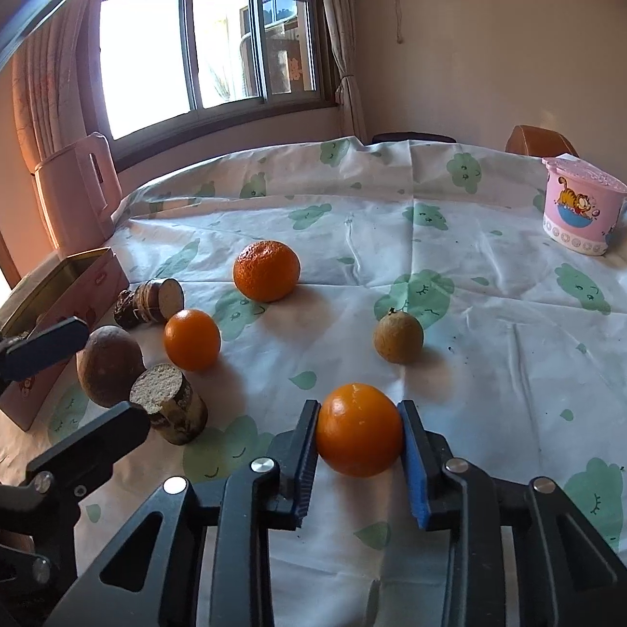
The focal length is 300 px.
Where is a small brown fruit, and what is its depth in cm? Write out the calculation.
Location: (397, 338)
Endpoints: (391, 362), (406, 313)
Size in pixels = sqrt((406 - 391)**2 + (362 - 313)**2) = 51 px
Actual size ~ 2.6 cm
Distance = focal length * actual size / size in pixels = 300 * 2.6 / 51 = 15.3 cm
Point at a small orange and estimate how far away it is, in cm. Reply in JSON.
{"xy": [359, 432], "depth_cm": 9.5}
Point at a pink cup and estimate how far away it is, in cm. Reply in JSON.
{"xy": [584, 199], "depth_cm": 19.8}
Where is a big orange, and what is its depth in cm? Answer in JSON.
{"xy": [190, 333], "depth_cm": 14.3}
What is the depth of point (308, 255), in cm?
24.0
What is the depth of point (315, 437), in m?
0.100
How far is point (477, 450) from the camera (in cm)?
11.4
